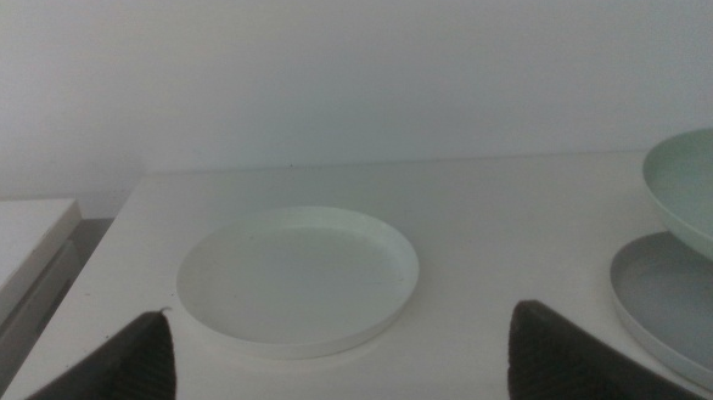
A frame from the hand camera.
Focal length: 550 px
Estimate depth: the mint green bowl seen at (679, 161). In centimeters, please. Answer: 41.9
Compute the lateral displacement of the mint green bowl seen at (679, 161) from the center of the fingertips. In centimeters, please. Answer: 26.6 to the right
